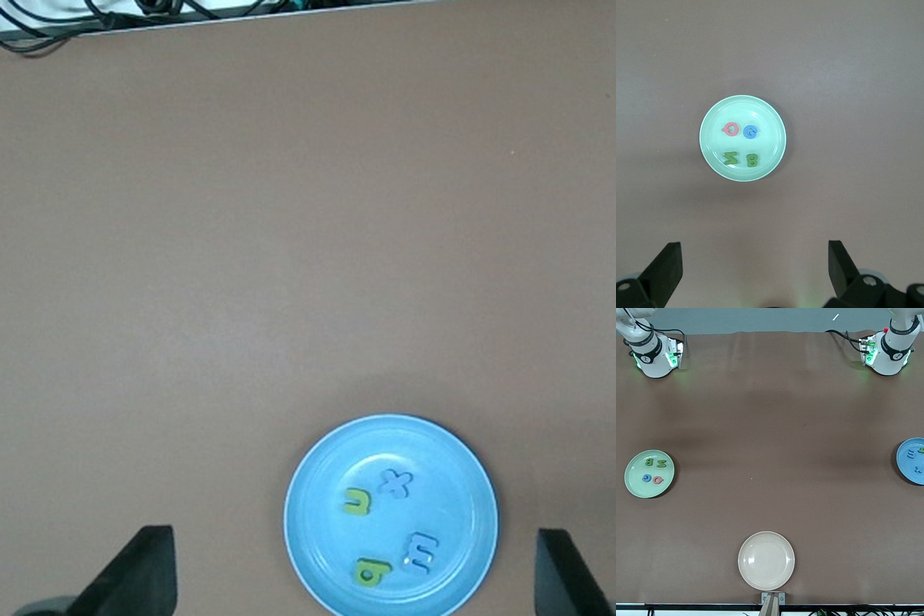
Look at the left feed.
gripper lateral delta to the blue plate at (317, 499) = 63 mm to the left
the blue plate at (317, 499) along-axis offset from the gripper tips = 415 mm
